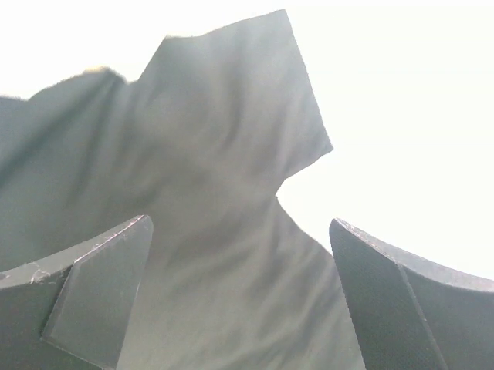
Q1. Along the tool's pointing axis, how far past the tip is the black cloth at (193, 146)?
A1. ~104 millimetres

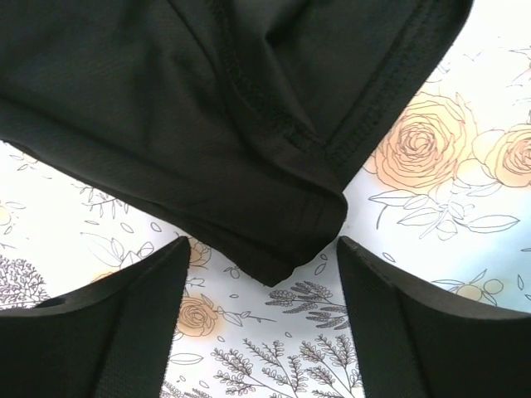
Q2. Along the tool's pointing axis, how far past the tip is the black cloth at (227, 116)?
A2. ~33 millimetres

